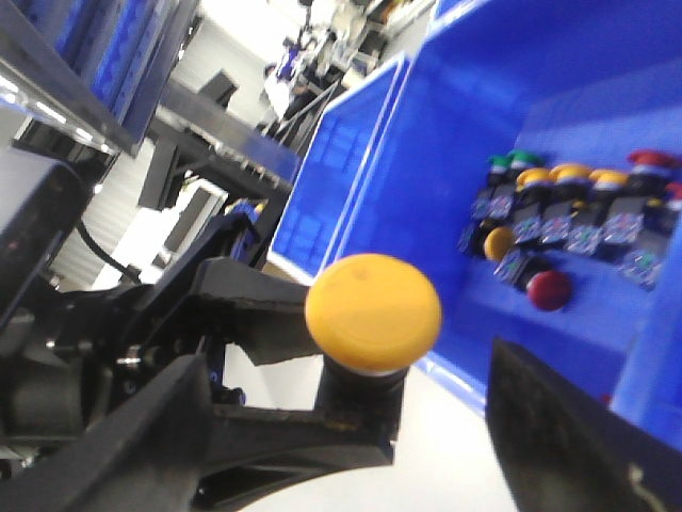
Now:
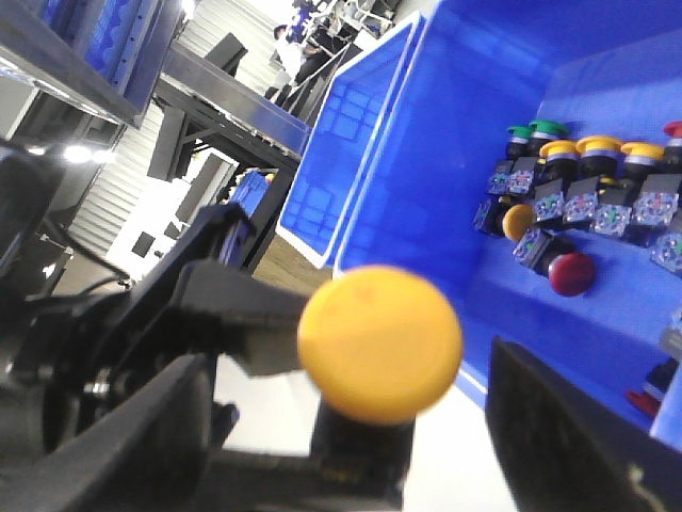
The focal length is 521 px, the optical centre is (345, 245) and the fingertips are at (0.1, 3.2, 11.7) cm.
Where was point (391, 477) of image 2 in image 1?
[384, 431]
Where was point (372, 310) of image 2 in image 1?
[367, 285]
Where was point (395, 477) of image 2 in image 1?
[387, 432]
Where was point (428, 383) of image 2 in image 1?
[414, 341]
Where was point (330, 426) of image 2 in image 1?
[331, 389]
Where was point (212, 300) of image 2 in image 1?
[227, 289]
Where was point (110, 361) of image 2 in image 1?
[137, 340]
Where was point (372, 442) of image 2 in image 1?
[366, 405]
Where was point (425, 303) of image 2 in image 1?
[411, 280]
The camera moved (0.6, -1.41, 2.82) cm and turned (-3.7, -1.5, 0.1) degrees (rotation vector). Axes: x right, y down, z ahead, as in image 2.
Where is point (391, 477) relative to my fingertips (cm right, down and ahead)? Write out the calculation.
Match in image 1: (384, 431)
Lens distortion: small
Corrected for the turn = (384, 431) rotated by (3.7, 1.5, -0.1) degrees = (397, 394)
Parallax in y = 394 - 477 = -83 px
Pixels from centre = 394 - 245 = 149 px
Depth = (focal length * move down - pixels from centre * move ahead) / parallax = (521 * (-1.41) - 149 * 2.82) / (-83) = (-734.61 - 420.18) / (-83) = -1154.79 / (-83) = 13.9 cm
Right of the camera = (x - centre x) * depth / focal length = (391 - 345) * 13.9 / 521 = 1.2 cm
Down from the camera = (y - centre y) * depth / focal length = (477 - 245) * 13.9 / 521 = 6.2 cm
From the fingertips = (right, down, depth) - fingertips = (1.2, 6.2, 13.9) - (0.1, 3.2, 11.7) = (1.1, 3.0, 2.2) cm
Would the fingertips close on that exact spot? no
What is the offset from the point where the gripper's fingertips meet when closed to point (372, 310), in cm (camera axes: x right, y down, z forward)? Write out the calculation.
Match in image 1: (367, 285)
Lens distortion: small
Corrected for the turn = (367, 285) rotated by (3.7, 1.5, -0.1) degrees = (381, 251)
Parallax in y = 251 - 310 = -59 px
Pixels from centre = 251 - 245 = 6 px
Depth = (focal length * move down - pixels from centre * move ahead) / parallax = (521 * (-1.41) - 6 * 2.82) / (-59) = (-734.61 - 16.92) / (-59) = -751.53 / (-59) = 12.7 cm
Right of the camera = (x - centre x) * depth / focal length = (372 - 345) * 12.7 / 521 = 0.7 cm
Down from the camera = (y - centre y) * depth / focal length = (310 - 245) * 12.7 / 521 = 1.6 cm
From the fingertips = (right, down, depth) - fingertips = (0.7, 1.6, 12.7) - (0.1, 3.2, 11.7) = (0.6, -1.6, 1.0) cm
Would the fingertips close on that exact spot? maybe
